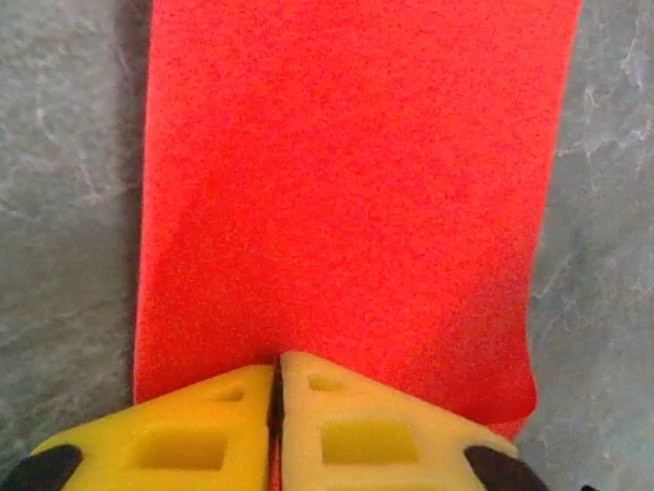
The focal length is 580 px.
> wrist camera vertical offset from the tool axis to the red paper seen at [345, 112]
Up: 41 millimeters.
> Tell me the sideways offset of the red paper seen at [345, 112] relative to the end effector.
Right: 11 millimeters.
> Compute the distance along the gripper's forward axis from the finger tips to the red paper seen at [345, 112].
16 millimeters.
